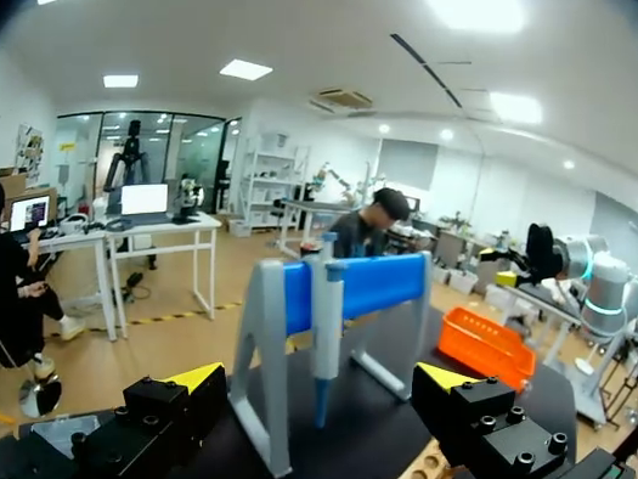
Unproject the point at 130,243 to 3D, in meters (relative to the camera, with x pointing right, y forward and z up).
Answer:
(-1.130, 1.255, 0.013)

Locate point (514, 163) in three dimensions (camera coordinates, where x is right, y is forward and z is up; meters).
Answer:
(3.779, 3.824, 1.631)

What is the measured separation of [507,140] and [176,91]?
19.146 feet

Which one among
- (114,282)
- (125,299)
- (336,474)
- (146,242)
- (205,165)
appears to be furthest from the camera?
(205,165)

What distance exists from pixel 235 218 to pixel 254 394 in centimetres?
467.2

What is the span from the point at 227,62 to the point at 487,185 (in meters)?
5.00

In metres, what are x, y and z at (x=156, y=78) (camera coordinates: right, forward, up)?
(-2.625, 3.008, 2.782)

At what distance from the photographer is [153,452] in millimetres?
40

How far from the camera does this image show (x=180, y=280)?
2.33 m

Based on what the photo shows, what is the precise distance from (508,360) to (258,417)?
556 mm

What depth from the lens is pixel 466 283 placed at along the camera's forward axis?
3.24 metres

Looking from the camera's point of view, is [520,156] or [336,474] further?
[520,156]

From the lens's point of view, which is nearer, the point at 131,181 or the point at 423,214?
the point at 131,181

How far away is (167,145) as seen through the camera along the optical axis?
14.976ft

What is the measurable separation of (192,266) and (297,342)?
1.67 m

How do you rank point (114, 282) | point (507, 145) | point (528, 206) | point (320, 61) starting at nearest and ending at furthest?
point (114, 282)
point (320, 61)
point (507, 145)
point (528, 206)

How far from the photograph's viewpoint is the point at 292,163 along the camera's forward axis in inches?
195.96

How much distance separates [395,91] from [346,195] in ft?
5.85

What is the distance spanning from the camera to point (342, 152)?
5706 millimetres

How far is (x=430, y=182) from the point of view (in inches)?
210.40

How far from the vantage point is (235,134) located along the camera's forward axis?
527.2cm

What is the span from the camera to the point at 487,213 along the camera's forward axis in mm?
4356

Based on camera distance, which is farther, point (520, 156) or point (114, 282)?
point (520, 156)
